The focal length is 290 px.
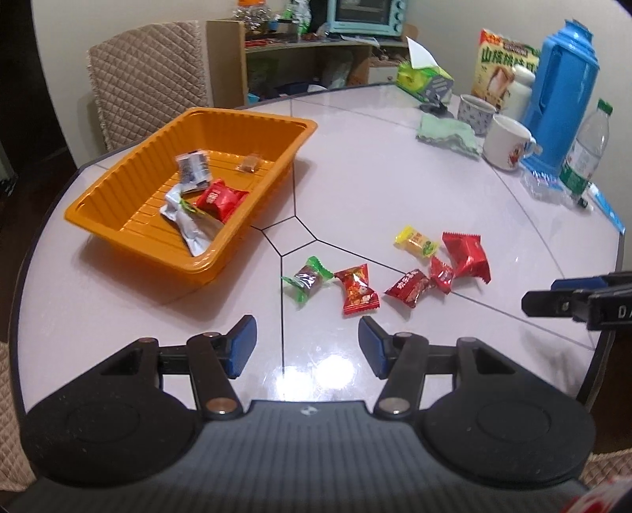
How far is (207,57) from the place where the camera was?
1081mm

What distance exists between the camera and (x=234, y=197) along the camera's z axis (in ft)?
1.059

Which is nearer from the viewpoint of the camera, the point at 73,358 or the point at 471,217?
the point at 73,358

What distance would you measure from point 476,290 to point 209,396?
0.301 meters

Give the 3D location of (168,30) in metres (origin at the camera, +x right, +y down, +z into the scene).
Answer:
(-0.499, -0.779, 0.735)

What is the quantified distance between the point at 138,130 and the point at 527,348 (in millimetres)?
1239

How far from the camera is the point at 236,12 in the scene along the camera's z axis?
87.7 centimetres

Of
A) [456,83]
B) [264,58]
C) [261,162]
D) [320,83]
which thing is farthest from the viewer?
[320,83]

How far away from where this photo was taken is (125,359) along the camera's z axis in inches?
2.97

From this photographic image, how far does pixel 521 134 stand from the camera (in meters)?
0.414

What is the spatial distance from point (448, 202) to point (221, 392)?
394 mm

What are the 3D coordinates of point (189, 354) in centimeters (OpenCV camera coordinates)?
(-3.8, 3.3, 8.4)

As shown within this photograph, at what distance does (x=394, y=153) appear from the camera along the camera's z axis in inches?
17.76

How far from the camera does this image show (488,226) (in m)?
0.349

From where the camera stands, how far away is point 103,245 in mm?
304

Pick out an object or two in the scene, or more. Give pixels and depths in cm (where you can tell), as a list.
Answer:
- tissue box (425, 80): 60.2 cm
- green-ended candy (308, 278): 26.7 cm
- water bottle (586, 154)
- red candy (357, 290): 25.8 cm
- blue thermos (563, 98)
- toaster oven (365, 15): 100.1 cm

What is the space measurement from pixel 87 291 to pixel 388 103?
0.682 meters

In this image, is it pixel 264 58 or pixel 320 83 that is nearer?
pixel 264 58
